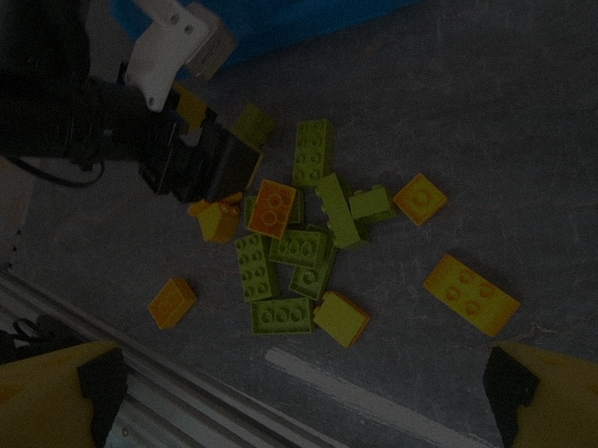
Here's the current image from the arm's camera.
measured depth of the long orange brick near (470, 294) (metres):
0.265
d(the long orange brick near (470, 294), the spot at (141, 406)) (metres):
0.386
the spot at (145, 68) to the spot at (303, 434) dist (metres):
0.330
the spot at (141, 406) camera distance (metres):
0.424
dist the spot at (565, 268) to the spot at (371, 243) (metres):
0.143
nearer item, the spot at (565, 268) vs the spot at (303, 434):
spot at (565, 268)
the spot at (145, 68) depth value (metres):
0.256
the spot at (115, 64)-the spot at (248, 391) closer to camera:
spot at (248, 391)
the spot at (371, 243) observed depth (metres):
0.323
